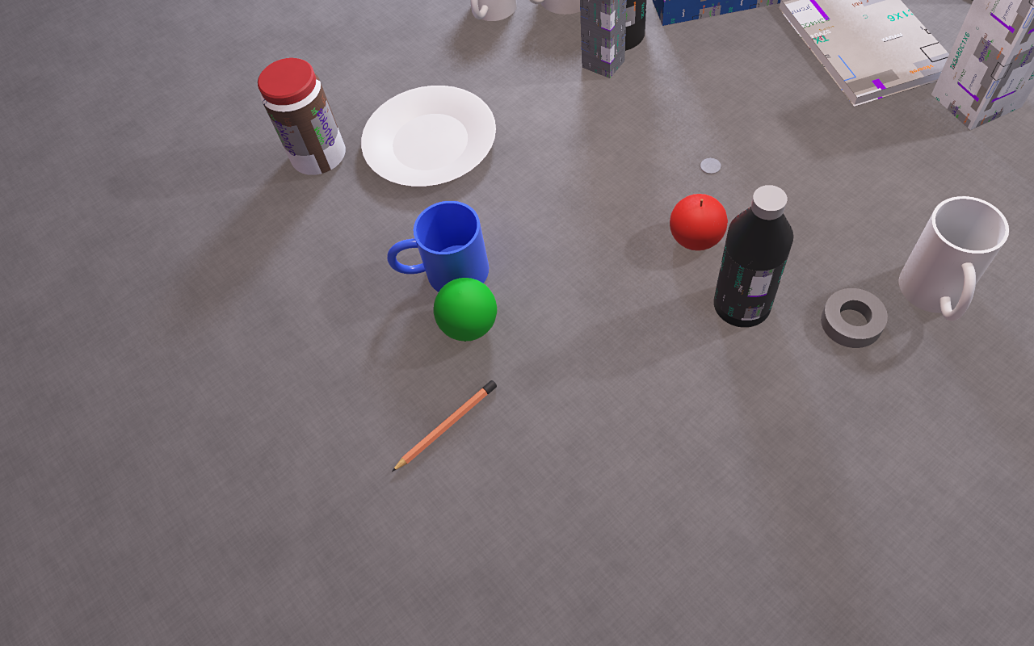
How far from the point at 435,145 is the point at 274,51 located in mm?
320

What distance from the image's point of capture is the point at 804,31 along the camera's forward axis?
1.10 meters

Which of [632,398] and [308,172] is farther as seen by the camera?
[308,172]

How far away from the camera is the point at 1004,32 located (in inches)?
35.30

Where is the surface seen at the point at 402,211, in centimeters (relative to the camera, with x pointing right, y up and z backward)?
(-14.0, 13.6, -101.6)

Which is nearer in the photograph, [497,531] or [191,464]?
[497,531]

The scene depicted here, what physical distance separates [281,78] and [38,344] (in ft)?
1.37

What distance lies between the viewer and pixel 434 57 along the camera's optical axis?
3.786 feet

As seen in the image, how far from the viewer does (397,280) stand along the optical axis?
3.160 ft

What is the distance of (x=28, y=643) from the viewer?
2.574ft

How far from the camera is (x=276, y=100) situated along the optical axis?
949 mm

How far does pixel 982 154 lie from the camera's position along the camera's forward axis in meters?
0.98

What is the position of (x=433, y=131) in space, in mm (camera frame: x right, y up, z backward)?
(-108, 249, -1076)

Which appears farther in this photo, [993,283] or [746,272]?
[993,283]

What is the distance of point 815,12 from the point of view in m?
1.11

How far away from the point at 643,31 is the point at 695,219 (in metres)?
0.36

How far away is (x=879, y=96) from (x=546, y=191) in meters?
0.44

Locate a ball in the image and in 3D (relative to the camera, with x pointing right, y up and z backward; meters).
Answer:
(464, 309), at (-0.054, 0.014, -0.859)

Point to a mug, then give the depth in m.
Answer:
[950,264], 0.811 m
